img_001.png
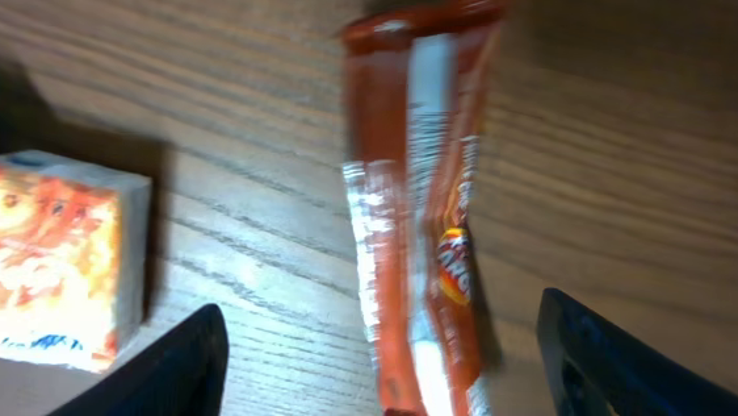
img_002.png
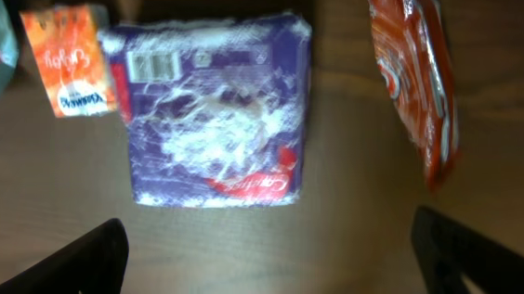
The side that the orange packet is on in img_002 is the left.
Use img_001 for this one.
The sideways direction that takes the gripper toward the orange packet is left.
